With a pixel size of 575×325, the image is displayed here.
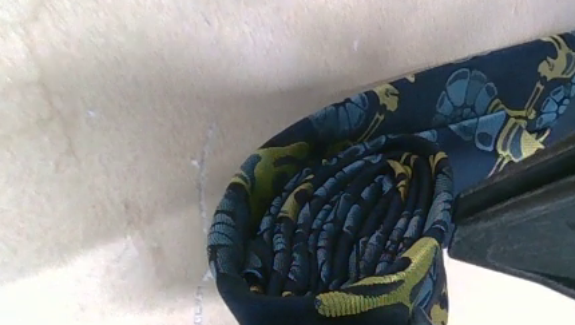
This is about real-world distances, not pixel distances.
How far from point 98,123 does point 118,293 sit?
52mm

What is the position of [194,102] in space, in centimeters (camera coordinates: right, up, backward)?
(-2.6, 1.7, -17.6)

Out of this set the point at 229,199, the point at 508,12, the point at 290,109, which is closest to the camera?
the point at 229,199

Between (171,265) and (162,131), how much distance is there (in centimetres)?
4.3

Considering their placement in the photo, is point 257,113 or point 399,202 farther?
point 257,113

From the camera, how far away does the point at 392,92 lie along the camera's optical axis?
18.8 centimetres

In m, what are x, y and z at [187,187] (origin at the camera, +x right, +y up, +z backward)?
(-0.029, -0.008, -0.181)

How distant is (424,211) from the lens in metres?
0.146

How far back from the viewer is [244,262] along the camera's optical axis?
134 mm

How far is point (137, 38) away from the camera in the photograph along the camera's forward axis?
165 mm

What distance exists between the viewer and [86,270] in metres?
0.176

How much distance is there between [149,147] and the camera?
174 mm

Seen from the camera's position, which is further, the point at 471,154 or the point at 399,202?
the point at 471,154

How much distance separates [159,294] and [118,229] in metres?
0.026

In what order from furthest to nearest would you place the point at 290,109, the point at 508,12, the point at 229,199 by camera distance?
the point at 508,12 → the point at 290,109 → the point at 229,199

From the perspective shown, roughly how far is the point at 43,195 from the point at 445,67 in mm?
133

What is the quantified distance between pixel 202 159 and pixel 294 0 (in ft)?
0.181

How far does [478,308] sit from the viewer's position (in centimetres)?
25.2

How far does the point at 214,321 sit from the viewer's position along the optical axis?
0.648 ft

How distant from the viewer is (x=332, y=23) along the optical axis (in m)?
0.186

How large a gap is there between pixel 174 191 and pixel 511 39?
0.137 meters

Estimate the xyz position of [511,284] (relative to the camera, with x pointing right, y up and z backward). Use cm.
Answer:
(10.6, -5.7, -25.7)
